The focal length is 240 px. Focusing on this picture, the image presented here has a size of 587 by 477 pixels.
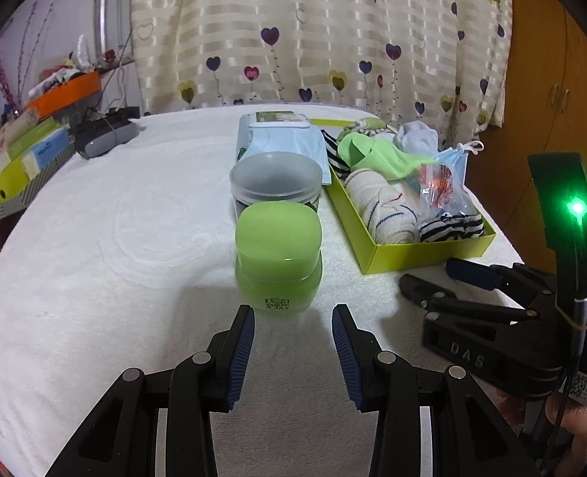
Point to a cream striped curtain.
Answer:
(316, 48)

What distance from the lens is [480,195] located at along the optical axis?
82.1 cm

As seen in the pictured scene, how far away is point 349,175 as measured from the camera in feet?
0.694

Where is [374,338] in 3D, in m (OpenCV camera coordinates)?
(0.031, 0.038, 0.085)

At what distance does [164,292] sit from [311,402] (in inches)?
5.08

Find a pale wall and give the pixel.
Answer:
(69, 17)

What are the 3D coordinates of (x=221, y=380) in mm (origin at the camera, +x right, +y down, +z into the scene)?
(-24, 47, 68)

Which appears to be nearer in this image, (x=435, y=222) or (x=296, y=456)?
(x=296, y=456)

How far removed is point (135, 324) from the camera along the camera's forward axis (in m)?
0.139

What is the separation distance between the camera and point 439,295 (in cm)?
12.7

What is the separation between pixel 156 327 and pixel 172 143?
331 millimetres

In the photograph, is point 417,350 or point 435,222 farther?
point 435,222

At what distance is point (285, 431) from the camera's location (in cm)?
10.1

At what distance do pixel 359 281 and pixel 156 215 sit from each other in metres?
0.207

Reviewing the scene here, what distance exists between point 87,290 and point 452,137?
118.1 cm

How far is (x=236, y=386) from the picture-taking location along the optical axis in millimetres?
72

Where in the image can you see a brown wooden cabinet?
[556,83]

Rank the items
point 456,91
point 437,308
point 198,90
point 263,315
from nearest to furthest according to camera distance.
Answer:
point 437,308, point 263,315, point 198,90, point 456,91

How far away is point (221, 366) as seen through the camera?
72 millimetres

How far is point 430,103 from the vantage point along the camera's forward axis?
720 millimetres
